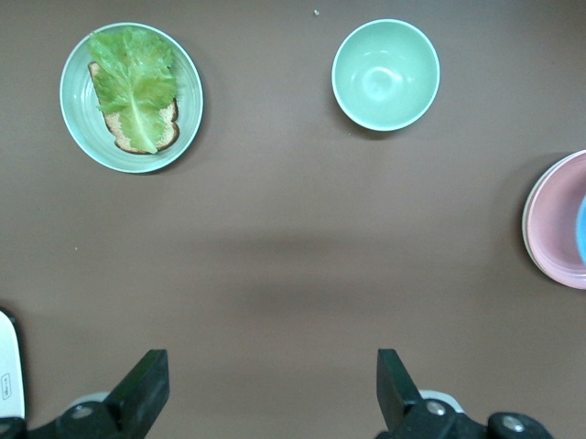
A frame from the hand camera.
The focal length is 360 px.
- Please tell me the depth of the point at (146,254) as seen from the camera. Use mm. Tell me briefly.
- I'd say 536 millimetres.
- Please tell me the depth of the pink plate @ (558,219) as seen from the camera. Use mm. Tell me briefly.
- I'd say 497 millimetres.
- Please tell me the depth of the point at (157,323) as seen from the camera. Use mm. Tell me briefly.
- I'd say 550 millimetres.
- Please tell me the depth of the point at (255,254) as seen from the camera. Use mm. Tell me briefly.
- I'd say 528 millimetres.
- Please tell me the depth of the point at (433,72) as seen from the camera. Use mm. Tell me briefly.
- I'd say 442 millimetres.
